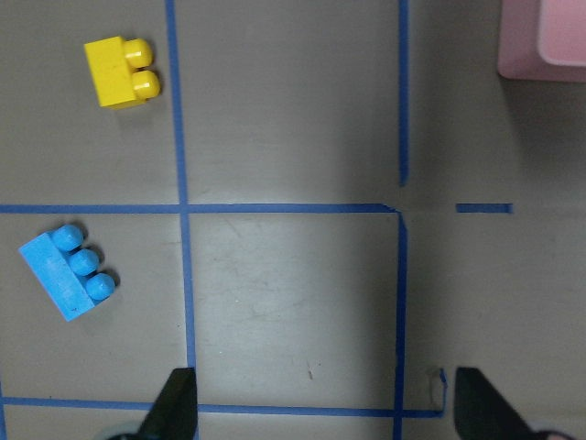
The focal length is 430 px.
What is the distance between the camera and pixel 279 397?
50.9 cm

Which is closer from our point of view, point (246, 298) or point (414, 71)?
point (414, 71)

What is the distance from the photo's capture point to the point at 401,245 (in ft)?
1.538

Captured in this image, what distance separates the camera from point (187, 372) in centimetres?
13.4

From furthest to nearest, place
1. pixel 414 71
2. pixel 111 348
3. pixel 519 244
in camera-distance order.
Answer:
1. pixel 111 348
2. pixel 519 244
3. pixel 414 71

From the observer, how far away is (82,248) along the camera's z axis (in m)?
0.484

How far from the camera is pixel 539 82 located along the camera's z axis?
430 millimetres

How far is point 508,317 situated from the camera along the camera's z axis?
0.483 m

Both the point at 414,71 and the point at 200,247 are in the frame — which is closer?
the point at 414,71

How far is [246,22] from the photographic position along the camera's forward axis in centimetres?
43.1

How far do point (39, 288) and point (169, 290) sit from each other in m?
0.155

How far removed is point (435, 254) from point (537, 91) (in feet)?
0.640

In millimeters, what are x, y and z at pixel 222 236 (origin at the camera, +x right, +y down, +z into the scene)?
(-86, 20, 476)

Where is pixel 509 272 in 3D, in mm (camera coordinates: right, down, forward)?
(231, 59, 472)

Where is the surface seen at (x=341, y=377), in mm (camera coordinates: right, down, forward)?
(47, 185, 501)

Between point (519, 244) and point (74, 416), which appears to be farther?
point (74, 416)

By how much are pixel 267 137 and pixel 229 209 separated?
0.088m

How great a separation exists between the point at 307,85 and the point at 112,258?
11.41 inches

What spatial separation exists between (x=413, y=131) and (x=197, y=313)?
313mm

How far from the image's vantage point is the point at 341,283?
18.89 inches

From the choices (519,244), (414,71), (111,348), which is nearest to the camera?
(414,71)

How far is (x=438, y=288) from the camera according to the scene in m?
0.480

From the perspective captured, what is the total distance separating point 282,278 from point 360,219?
10.9 centimetres
